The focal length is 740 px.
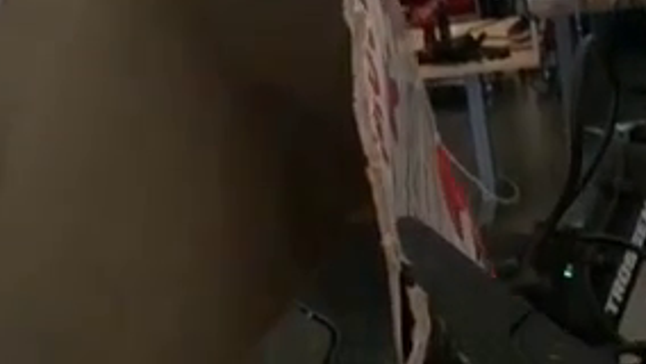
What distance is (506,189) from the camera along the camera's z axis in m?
3.390

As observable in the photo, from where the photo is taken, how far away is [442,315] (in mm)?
76

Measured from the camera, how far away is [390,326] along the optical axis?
0.240 ft

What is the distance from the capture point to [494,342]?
0.226 feet

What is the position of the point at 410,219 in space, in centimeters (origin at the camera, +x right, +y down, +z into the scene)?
(1.2, 0.5, 10.4)

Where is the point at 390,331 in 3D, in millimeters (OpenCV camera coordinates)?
(7, 14, 73)

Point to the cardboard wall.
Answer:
(169, 101)

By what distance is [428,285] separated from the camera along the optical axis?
0.083m

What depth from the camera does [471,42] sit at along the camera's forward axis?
3.151 meters

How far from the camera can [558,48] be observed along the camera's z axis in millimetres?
2855

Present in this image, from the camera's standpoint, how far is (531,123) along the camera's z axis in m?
3.978
